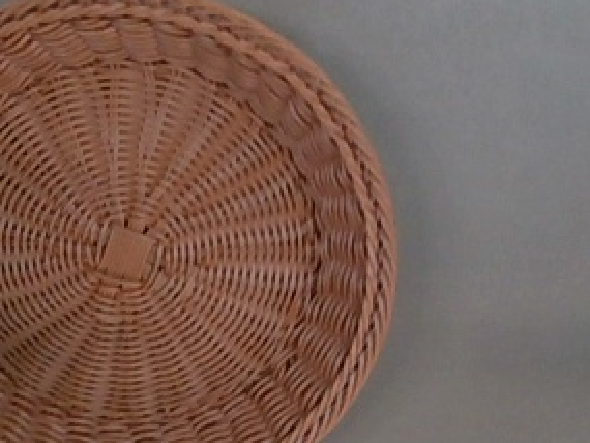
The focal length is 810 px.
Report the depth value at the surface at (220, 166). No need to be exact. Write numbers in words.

Forty-five centimetres

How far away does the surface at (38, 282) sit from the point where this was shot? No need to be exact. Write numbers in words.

Forty-six centimetres

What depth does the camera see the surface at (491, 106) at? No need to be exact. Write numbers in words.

Forty-eight centimetres

